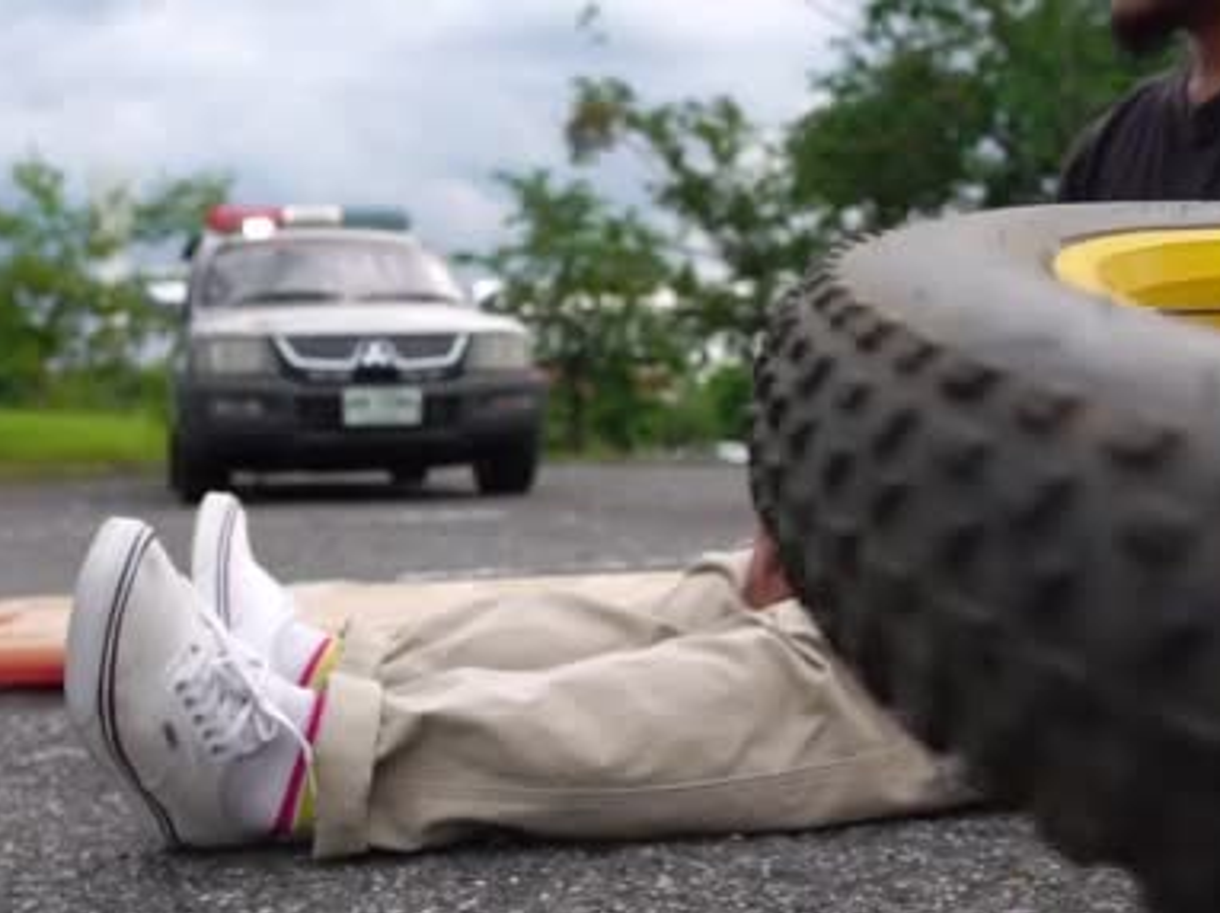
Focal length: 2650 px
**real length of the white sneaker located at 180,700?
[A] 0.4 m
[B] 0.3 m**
[B]

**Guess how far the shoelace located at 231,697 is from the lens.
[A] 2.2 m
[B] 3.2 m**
[A]

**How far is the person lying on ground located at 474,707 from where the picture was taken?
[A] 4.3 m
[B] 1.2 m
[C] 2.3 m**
[C]

